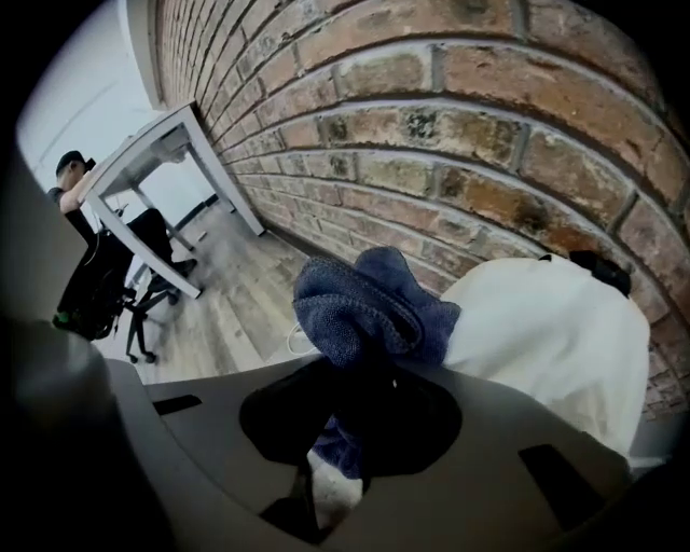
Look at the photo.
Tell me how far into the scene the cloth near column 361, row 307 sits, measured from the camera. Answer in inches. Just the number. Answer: 3.9
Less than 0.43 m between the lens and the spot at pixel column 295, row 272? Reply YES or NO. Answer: NO
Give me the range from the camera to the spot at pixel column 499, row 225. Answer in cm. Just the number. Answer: 13.8
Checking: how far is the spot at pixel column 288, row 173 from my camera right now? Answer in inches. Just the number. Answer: 13.2
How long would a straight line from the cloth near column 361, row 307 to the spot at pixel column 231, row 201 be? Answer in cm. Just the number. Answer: 91.5
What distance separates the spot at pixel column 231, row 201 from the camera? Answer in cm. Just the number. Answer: 66.6
